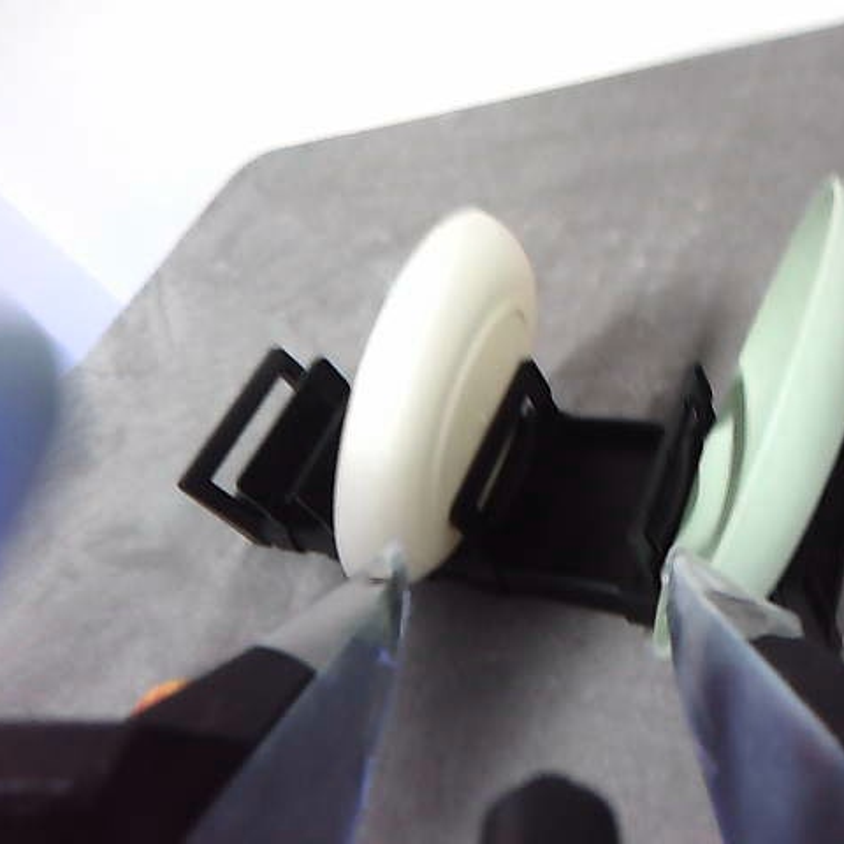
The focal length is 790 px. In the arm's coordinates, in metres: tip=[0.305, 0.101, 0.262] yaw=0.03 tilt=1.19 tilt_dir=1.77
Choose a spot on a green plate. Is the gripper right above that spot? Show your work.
Green plate: pixel (786, 415)
Where the gripper would land: below the picture
Gap right in the picture ~ 0.049 m
Gap up in the picture ~ 0.088 m
Picture right, in the arm's axes = (cos(yaw), sin(yaw)) = (cos(0.03), sin(0.03)) = (1.000, 0.030)
Picture up, in the arm's axes = (-sin(yaw), cos(yaw)) = (-0.030, 1.000)
Move = gap right * picture right + gap up * picture up = 0.049 * (1.000, 0.030) + 0.088 * (-0.030, 1.000) = (0.046, 0.089) m
New position = tip + move = (0.305, 0.101) + (0.046, 0.089) = (0.351, 0.190) m
Length of the move = sqrt(0.046**2 + 0.089**2) = 0.100 m
Lined up (within 0.02 m)? 0.100 >= 0.02, so no
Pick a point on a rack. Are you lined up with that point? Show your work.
Rack: pixel (558, 502)
Where the gripper would land: below the picture
Gap right in the picture ~ -0.083 m
Gap up in the picture ~ 0.217 m
Picture right, in the arm's axes = (cos(yaw), sin(yaw)) = (cos(0.03), sin(0.03)) = (1.000, 0.030)
Picture up, in the arm's axes = (-sin(yaw), cos(yaw)) = (-0.030, 1.000)
Move = gap right * picture right + gap up * picture up = -0.083 * (1.000, 0.030) + 0.217 * (-0.030, 1.000) = (-0.090, 0.215) m
New position = tip + move = (0.305, 0.101) + (-0.090, 0.215) = (0.215, 0.316) m
Length of the move = sqrt((-0.090)**2 + 0.215**2) = 0.233 m
Lined up (within 0.02 m)? 0.233 >= 0.02, so no
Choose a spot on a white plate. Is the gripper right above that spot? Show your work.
White plate: pixel (436, 415)
Where the gripper would land: below the picture
Gap right in the picture ~ -0.087 m
Gap up in the picture ~ 0.165 m
Picture right, in the arm's axes = (cos(yaw), sin(yaw)) = (cos(0.03), sin(0.03)) = (1.000, 0.030)
Picture up, in the arm's axes = (-sin(yaw), cos(yaw)) = (-0.030, 1.000)
Move = gap right * picture right + gap up * picture up = -0.087 * (1.000, 0.030) + 0.165 * (-0.030, 1.000) = (-0.092, 0.162) m
New position = tip + move = (0.305, 0.101) + (-0.092, 0.162) = (0.213, 0.263) m
Length of the move = sqrt((-0.092)**2 + 0.162**2) = 0.186 m
Lined up (within 0.02 m)? 0.186 >= 0.02, so no
